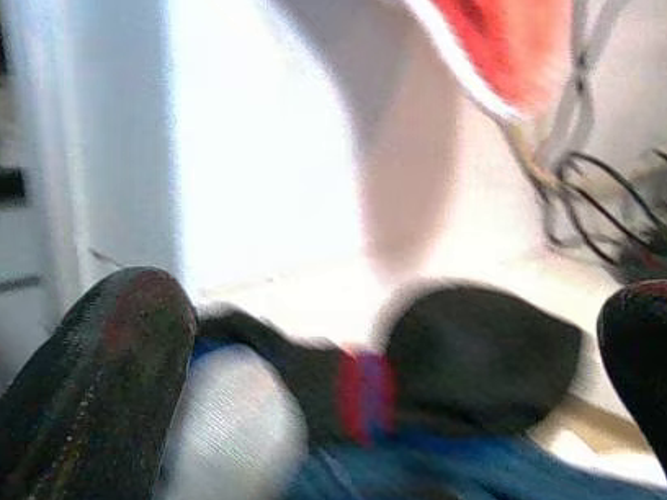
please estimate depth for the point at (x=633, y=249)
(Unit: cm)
60.3 centimeters
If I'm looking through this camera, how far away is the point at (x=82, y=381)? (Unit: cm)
6.8 centimeters
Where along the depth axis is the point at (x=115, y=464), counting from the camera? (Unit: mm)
71 millimeters
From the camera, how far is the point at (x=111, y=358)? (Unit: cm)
7.3 centimeters
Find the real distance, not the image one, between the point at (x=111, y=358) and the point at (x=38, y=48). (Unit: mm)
399 millimeters
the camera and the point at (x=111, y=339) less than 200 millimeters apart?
Yes
